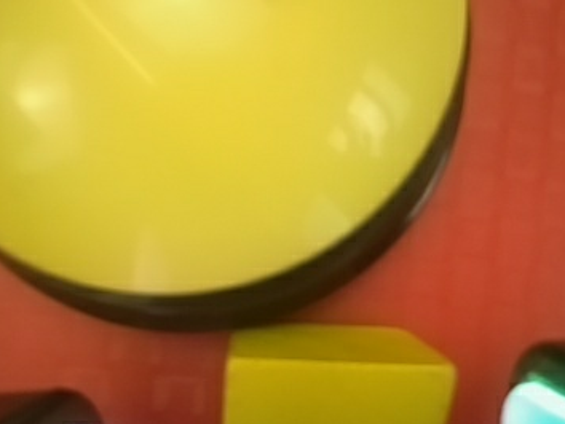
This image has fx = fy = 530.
> Where along the depth axis is the yellow button at column 158, row 69, counting from the camera? Roughly is fine.
6 cm
> Where along the depth axis is pixel column 417, row 266, counting from the camera? Roughly is fine.
9 cm
> Where along the depth axis is pixel column 5, row 386, counting from the camera? Roughly is fine.
9 cm
> Where along the depth axis is pixel column 152, row 346, counting from the camera? Roughly is fine.
9 cm
> Where along the depth axis is pixel column 551, row 198, counting from the camera? Roughly is fine.
10 cm
> Where along the depth axis is pixel column 254, row 354, counting from the camera? Roughly is fine.
7 cm
